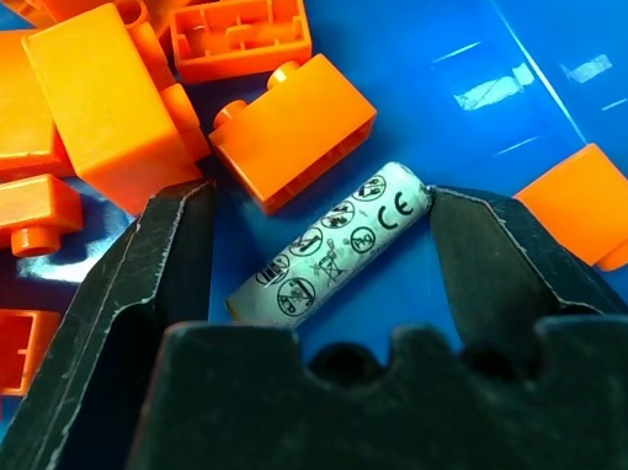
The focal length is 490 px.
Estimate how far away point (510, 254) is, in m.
0.077
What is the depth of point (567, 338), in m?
0.057
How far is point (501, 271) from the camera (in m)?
0.081
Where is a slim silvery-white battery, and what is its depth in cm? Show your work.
Location: (333, 241)
Opposite edges: (309, 228), (352, 277)
Size in the image = √((352 - 309)² + (277 - 228)²) = 65 px
Actual size ≈ 1.3 cm
Distance from the camera = focal length · actual size / size in the image = 490 · 1.3 / 65 = 9.8 cm
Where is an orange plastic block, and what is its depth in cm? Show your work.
Location: (293, 133)
Opposite edges: (264, 91), (326, 171)
Size in the image = √((326 - 264)² + (171 - 91)²) = 101 px
Actual size ≈ 2.1 cm
Distance from the camera = focal length · actual size / size in the image = 490 · 2.1 / 101 = 10.2 cm
